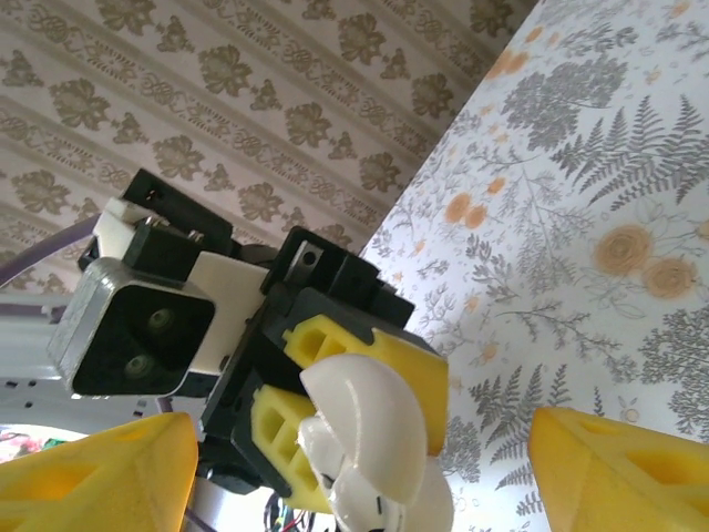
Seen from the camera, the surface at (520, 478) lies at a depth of 300 mm.
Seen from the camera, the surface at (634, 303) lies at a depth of 286 mm.
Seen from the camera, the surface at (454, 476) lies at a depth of 346 mm.
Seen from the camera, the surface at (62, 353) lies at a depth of 138 mm.
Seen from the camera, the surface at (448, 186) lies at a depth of 546 mm.
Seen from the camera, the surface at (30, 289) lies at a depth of 670 mm.
